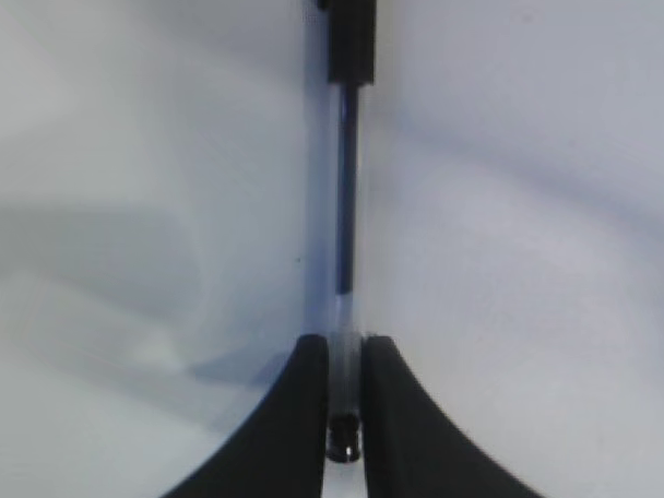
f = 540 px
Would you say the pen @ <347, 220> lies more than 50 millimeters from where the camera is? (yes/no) Yes.
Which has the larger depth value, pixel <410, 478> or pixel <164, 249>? Pixel <164, 249>.
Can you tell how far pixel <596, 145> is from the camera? Approximately 119 millimeters.
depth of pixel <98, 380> Approximately 129 millimeters.
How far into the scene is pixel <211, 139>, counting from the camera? Approximately 122 millimeters.
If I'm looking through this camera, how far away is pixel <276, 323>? Approximately 126 millimeters.
